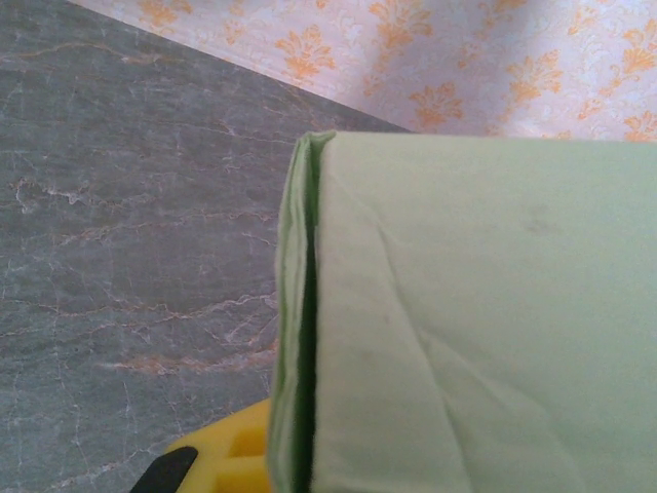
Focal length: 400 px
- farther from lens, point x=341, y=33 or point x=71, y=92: Point x=341, y=33.
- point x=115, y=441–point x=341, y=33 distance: 14.3 inches.
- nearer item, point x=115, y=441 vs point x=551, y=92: Point x=115, y=441.
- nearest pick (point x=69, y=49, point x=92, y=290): Point x=92, y=290.
